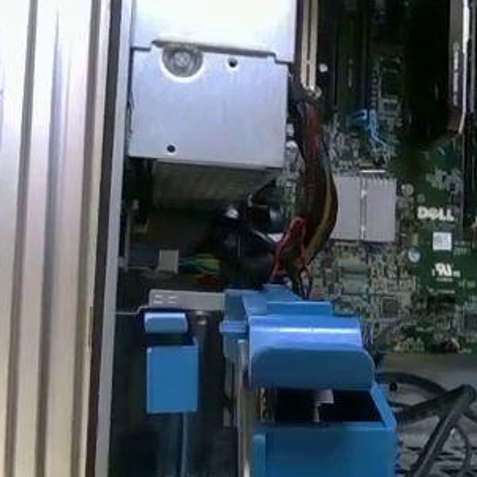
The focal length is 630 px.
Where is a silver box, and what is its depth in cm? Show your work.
Location: (214, 10)
Edges: (131, 39), (294, 39)
Size in the image = 294 − 131 = 163 px
True size ≈ 6.5 cm
Distance from the camera = focal length × true size ÷ size in the image = 630 × 6.5 ÷ 163 = 25.1 cm
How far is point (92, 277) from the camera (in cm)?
40.0
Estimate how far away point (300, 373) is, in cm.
9.4
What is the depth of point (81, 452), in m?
0.390
